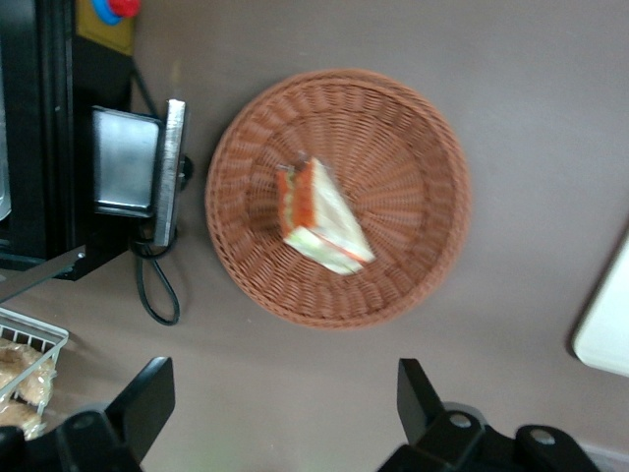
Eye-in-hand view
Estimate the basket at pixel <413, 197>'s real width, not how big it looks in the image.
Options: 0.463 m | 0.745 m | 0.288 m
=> 0.288 m
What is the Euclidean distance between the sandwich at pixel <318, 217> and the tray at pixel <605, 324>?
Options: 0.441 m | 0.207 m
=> 0.441 m
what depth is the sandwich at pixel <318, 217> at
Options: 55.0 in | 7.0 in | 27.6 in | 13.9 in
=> 13.9 in
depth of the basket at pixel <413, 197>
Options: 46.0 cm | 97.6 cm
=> 46.0 cm
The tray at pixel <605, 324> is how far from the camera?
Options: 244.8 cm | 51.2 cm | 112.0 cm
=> 51.2 cm
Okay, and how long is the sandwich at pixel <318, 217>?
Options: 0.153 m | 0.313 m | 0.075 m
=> 0.153 m
